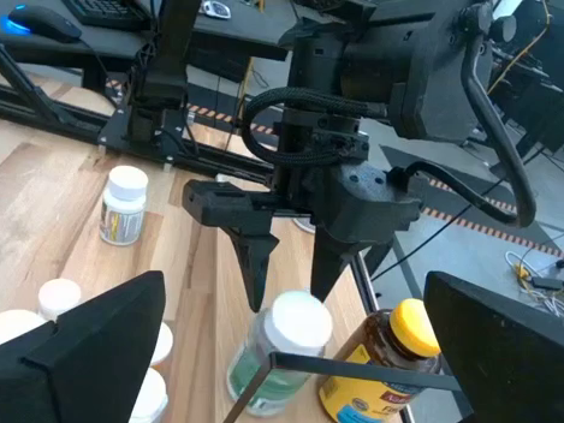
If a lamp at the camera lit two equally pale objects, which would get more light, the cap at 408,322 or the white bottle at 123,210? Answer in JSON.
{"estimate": "the cap"}
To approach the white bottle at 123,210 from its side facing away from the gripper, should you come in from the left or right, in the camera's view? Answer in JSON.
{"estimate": "left"}
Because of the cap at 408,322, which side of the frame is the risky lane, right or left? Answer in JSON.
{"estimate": "right"}
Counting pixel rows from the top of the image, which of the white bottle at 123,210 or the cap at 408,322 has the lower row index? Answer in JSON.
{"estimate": "the white bottle"}
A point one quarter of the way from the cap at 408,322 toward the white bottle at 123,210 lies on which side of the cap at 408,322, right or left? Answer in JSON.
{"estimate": "left"}
